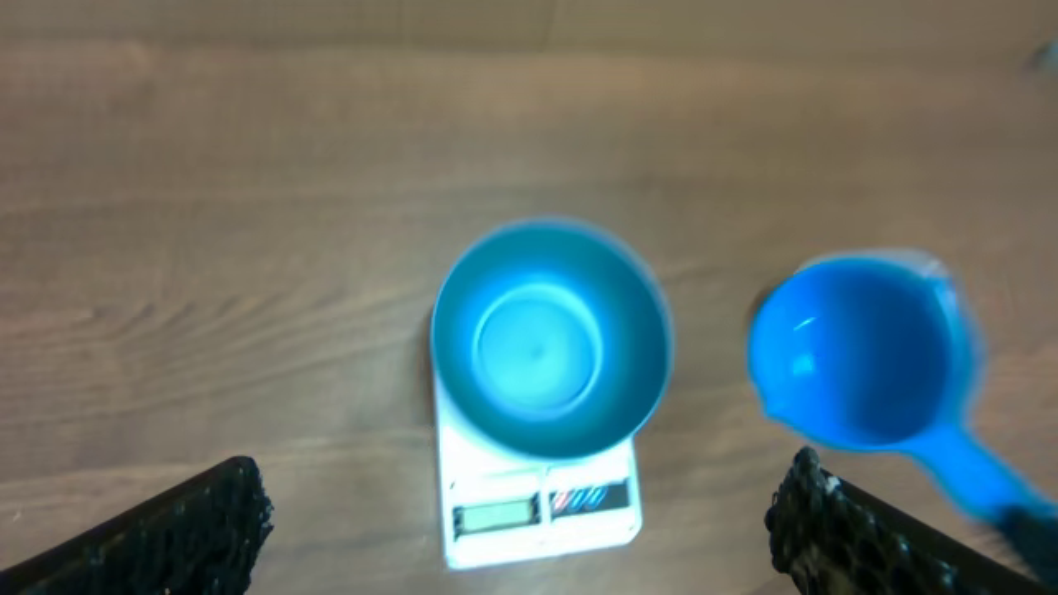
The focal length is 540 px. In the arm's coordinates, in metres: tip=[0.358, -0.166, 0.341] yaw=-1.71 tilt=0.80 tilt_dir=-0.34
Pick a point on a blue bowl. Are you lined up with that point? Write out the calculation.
Blue bowl: pixel (552, 321)
Spot straight below the gripper: (434, 477)
Gap right in the image ≈ 0.085 m
Gap up in the image ≈ 0.123 m
Image right, in the arm's axes = (cos(yaw), sin(yaw)) = (cos(-1.71), sin(-1.71)) = (-0.139, -0.990)
Image up, in the arm's axes = (-sin(yaw), cos(yaw)) = (0.990, -0.139)
Move = gap right × image right + gap up × image up = 0.085 × (-0.139, -0.990) + 0.123 × (0.990, -0.139) = (0.110, -0.101) m
New position = tip + move = (0.358, -0.166) + (0.110, -0.101) = (0.468, -0.267) m
Length of the move = √(0.110² + (-0.101)²) = 0.149 m
Lined up (within 0.02 m)? 0.149 ≥ 0.02, so no
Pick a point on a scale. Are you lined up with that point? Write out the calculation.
Scale: pixel (531, 509)
Spot straight below the gripper: (434, 477)
Gap right in the image ≈ 0.074 m
Gap up in the image ≈ -0.022 m
Image right, in the arm's axes = (cos(yaw), sin(yaw)) = (cos(-1.71), sin(-1.71)) = (-0.139, -0.990)
Image up, in the arm's axes = (-sin(yaw), cos(yaw)) = (0.990, -0.139)
Move = gap right × image right + gap up × image up = 0.074 × (-0.139, -0.990) + (-0.022) × (0.990, -0.139) = (-0.032, -0.070) m
New position = tip + move = (0.358, -0.166) + (-0.032, -0.070) = (0.326, -0.236) m
Length of the move = √((-0.032)² + (-0.070)²) = 0.077 m
Lined up (within 0.02 m)? 0.077 ≥ 0.02, so no
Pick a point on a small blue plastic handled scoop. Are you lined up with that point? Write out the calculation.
Small blue plastic handled scoop: pixel (865, 346)
Spot straight below the gripper: (434, 477)
Gap right in the image ≈ 0.195 m
Gap up in the image ≈ 0.065 m
Image right, in the arm's axes = (cos(yaw), sin(yaw)) = (cos(-1.71), sin(-1.71)) = (-0.139, -0.990)
Image up, in the arm's axes = (-sin(yaw), cos(yaw)) = (0.990, -0.139)
Move = gap right × image right + gap up × image up = 0.195 × (-0.139, -0.990) + 0.065 × (0.990, -0.139) = (0.037, -0.202) m
New position = tip + move = (0.358, -0.166) + (0.037, -0.202) = (0.395, -0.368) m
Length of the move = √(0.037² + (-0.202)²) = 0.205 m
Lined up (within 0.02 m)? 0.205 ≥ 0.02, so no
